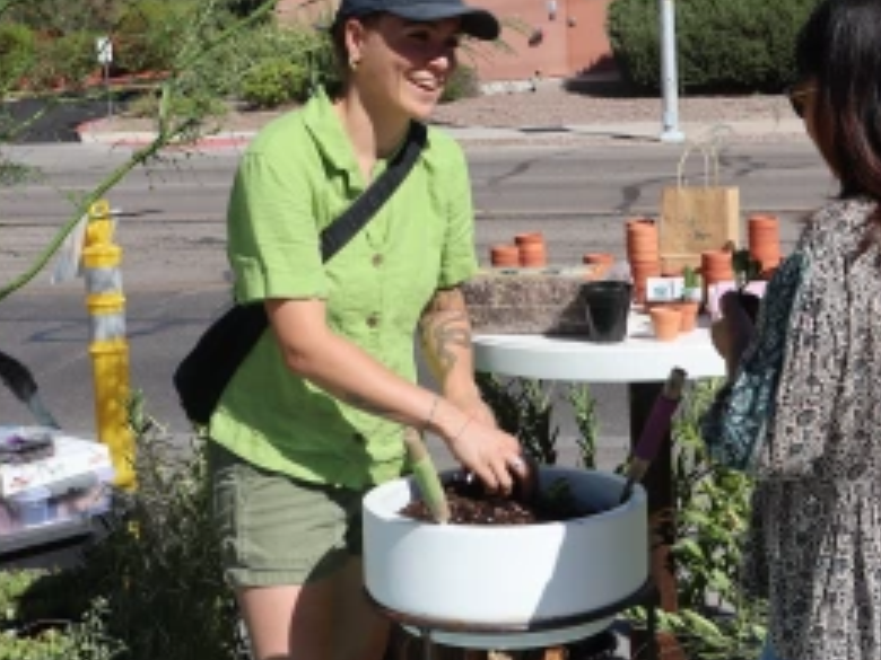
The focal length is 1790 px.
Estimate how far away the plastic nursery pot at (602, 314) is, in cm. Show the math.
Edge pixels: (605, 278), (605, 342)
Physical span ~ 14.9 cm
Span in the image = 342 - 278 = 64 px
Depth = focal length * physical span / span in the image = 1790 * 14.9 / 64 = 416.7 cm
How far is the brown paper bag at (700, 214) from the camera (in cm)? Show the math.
Edge pixels: (695, 140), (695, 269)
Physical span ~ 35.7 cm
Span in the image = 269 - 140 = 129 px
Depth = focal length * physical span / span in the image = 1790 * 35.7 / 129 = 495.4 cm
